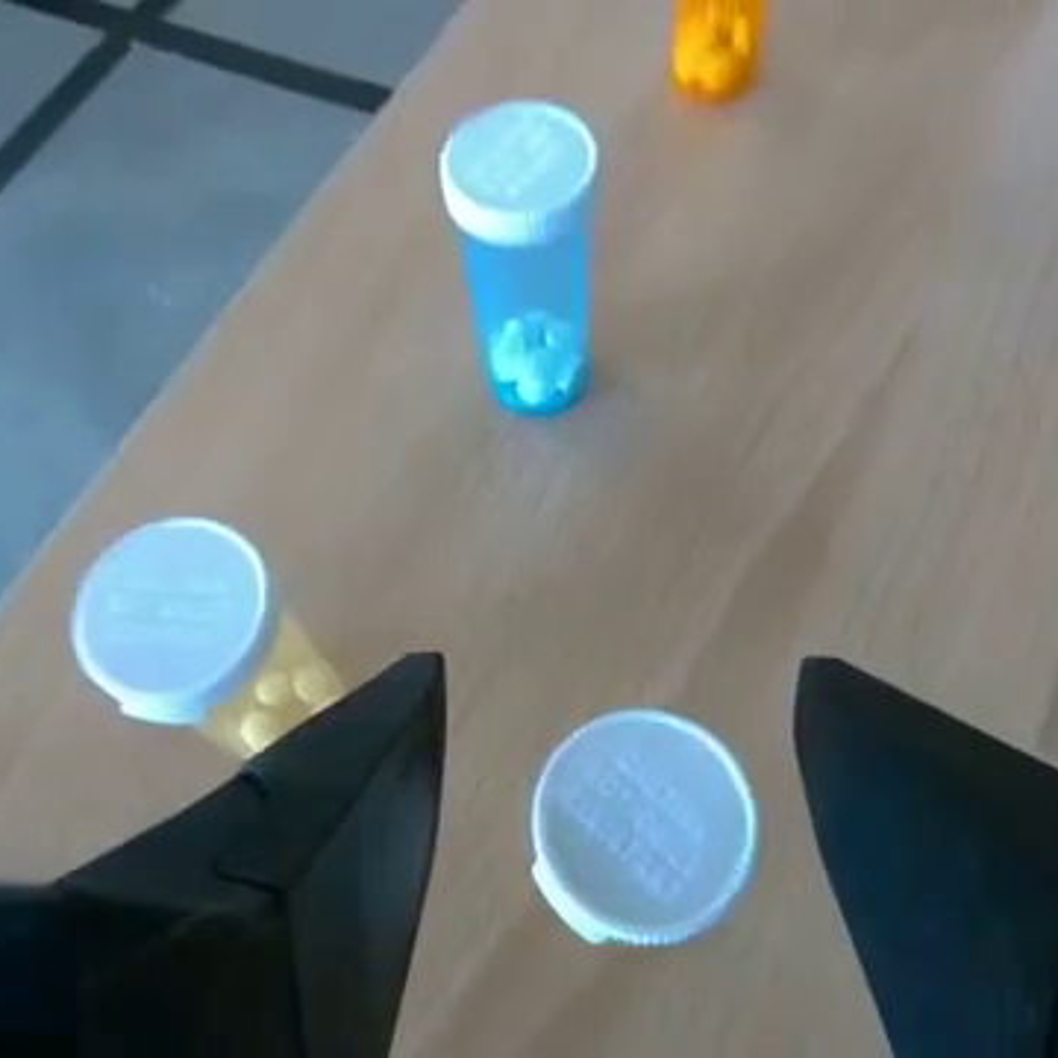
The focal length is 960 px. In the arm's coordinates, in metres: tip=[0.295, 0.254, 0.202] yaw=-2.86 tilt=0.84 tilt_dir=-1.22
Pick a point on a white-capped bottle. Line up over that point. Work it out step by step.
White-capped bottle: pixel (642, 830)
Going straight down, the gripper lands at: (641, 724)
Offset right in the picture ≈ 0.000 m
Offset up in the picture ≈ -0.012 m
Picture right, in the arm's axes = (cos(yaw), sin(yaw)) = (cos(-2.86), sin(-2.86)) = (-0.961, -0.278)
Picture up, in the arm's axes = (-sin(yaw), cos(yaw)) = (0.278, -0.961)
Move = offset right * picture right + offset up * picture up = 0.000 * (-0.961, -0.278) + (-0.012) * (0.278, -0.961) = (-0.003, 0.012) m
Target = tip + move = (0.295, 0.254) + (-0.003, 0.012) = (0.292, 0.266) m
Distance to move = sqrt((-0.003)^2 + 0.012^2) = 0.012 m
Lined up before moving (within 0.02 m)? 0.012 < 0.02, so yes
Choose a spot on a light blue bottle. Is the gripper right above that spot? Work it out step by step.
Light blue bottle: pixel (524, 251)
Going straight down, the gripper lands at: (641, 724)
Offset right in the picture ≈ -0.016 m
Offset up in the picture ≈ 0.086 m
Picture right, in the arm's axes = (cos(yaw), sin(yaw)) = (cos(-2.86), sin(-2.86)) = (-0.961, -0.278)
Picture up, in the arm's axes = (-sin(yaw), cos(yaw)) = (0.278, -0.961)
Move = offset right * picture right + offset up * picture up = -0.016 * (-0.961, -0.278) + 0.086 * (0.278, -0.961) = (0.039, -0.078) m
Target = tip + move = (0.295, 0.254) + (0.039, -0.078) = (0.334, 0.176) m
Distance to move = sqrt(0.039^2 + (-0.078)^2) = 0.087 m
Lined up (within 0.02 m)? 0.087 >= 0.02, so no
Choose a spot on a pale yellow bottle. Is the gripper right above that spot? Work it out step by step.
Pale yellow bottle: pixel (189, 630)
Going straight down, the gripper lands at: (641, 724)
Offset right in the picture ≈ -0.059 m
Offset up in the picture ≈ 0.014 m
Picture right, in the arm's axes = (cos(yaw), sin(yaw)) = (cos(-2.86), sin(-2.86)) = (-0.961, -0.278)
Picture up, in the arm's axes = (-sin(yaw), cos(yaw)) = (0.278, -0.961)
Move = offset right * picture right + offset up * picture up = -0.059 * (-0.961, -0.278) + 0.014 * (0.278, -0.961) = (0.061, 0.003) m
Target = tip + move = (0.295, 0.254) + (0.061, 0.003) = (0.356, 0.257) m
Distance to move = sqrt(0.061^2 + 0.003^2) = 0.061 m
Lined up (within 0.02 m)? 0.061 >= 0.02, so no
